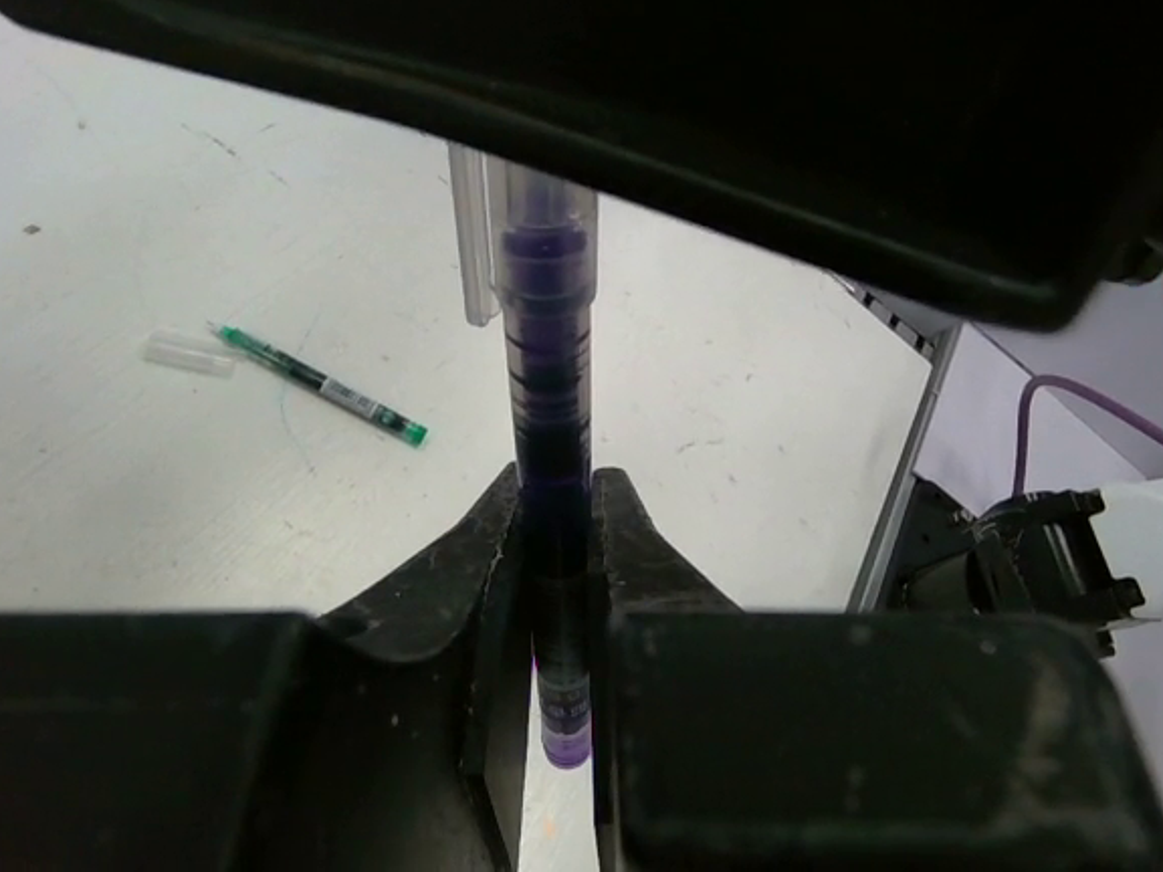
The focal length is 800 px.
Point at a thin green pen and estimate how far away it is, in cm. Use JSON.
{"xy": [313, 382], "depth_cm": 41.1}
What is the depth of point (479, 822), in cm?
7.3
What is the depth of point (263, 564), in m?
0.365
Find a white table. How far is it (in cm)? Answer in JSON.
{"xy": [168, 186], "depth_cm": 43.0}
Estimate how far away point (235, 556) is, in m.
0.361
